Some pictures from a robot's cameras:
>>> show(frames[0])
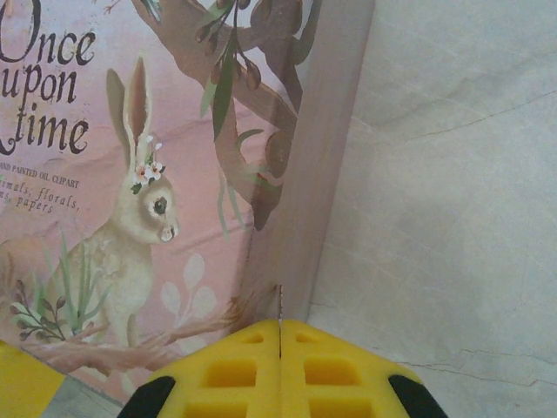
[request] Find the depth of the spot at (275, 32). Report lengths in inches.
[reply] It's roughly 3 in from the lens.
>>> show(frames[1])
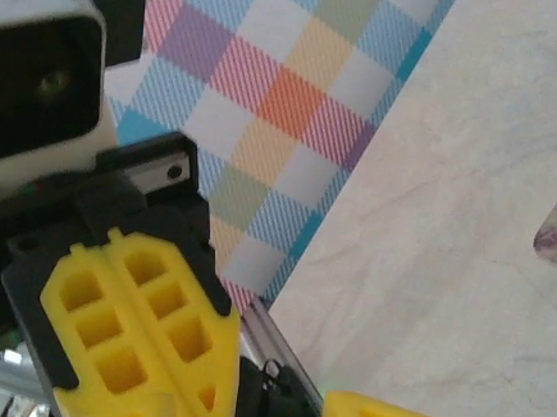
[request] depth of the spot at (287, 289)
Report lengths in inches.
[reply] Around 31 in.
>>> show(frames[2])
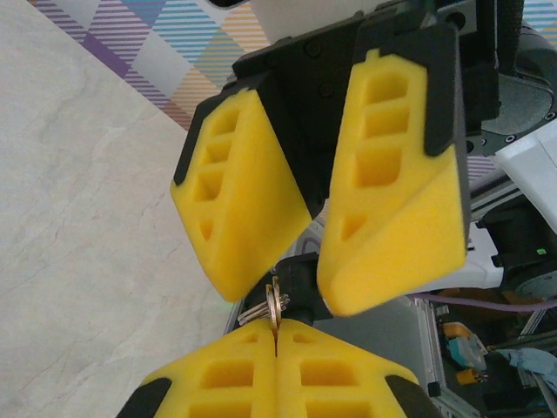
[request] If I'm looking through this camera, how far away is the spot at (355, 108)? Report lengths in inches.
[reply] That's 3 in.
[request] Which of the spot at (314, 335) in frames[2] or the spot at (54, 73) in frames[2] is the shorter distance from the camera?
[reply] the spot at (314, 335) in frames[2]
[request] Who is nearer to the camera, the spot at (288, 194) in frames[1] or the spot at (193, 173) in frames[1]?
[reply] the spot at (193, 173) in frames[1]
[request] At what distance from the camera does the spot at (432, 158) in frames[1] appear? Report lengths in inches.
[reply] 25 in or so.
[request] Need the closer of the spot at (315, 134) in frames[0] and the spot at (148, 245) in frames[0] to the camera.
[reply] I'd say the spot at (148, 245) in frames[0].
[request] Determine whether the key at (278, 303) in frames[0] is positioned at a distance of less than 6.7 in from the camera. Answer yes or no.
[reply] Yes
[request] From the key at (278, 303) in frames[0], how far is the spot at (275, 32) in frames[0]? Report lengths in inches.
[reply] I'd say 3 in.
